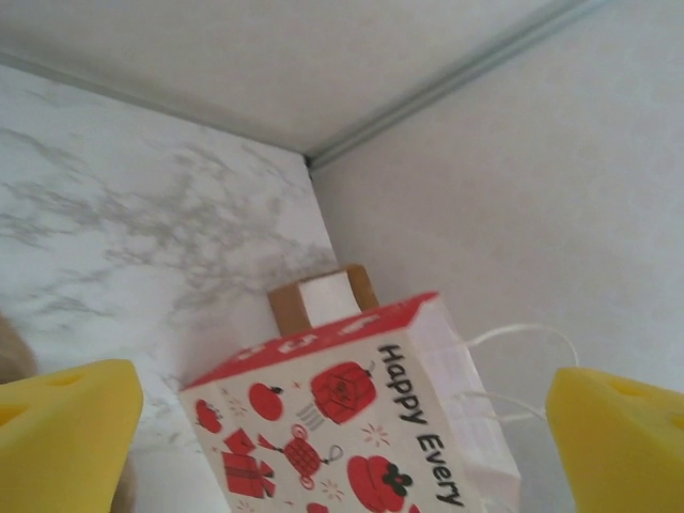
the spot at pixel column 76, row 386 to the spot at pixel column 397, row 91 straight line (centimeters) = 75.7
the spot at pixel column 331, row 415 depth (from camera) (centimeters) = 34.5
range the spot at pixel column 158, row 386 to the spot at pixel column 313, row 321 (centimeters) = 25.7
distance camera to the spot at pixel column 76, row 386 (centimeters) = 7.7
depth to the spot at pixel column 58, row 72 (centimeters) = 44.8
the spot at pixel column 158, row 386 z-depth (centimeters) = 41.7
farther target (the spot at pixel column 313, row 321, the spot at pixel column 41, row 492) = spot at pixel column 313, row 321
